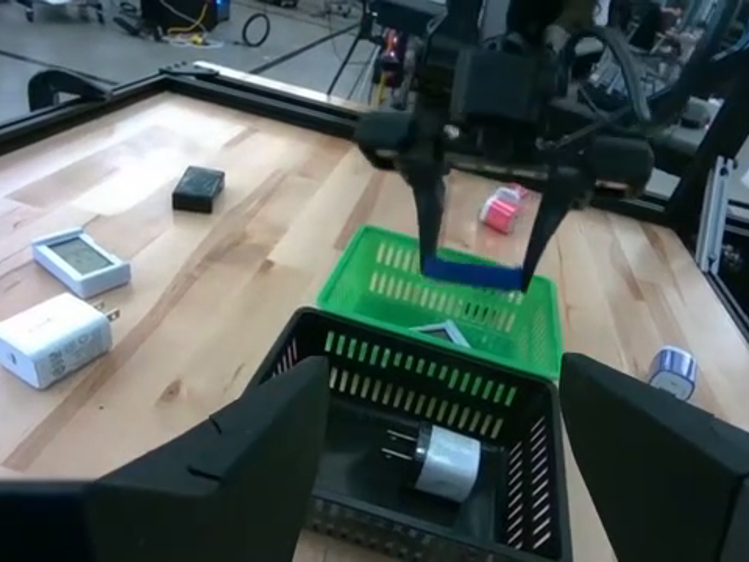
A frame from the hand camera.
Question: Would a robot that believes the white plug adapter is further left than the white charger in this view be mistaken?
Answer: Yes

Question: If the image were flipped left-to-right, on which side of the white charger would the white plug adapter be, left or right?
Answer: Left

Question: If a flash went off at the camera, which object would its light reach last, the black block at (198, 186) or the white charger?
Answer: The black block

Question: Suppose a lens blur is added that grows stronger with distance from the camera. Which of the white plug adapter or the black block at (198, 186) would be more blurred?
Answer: The black block

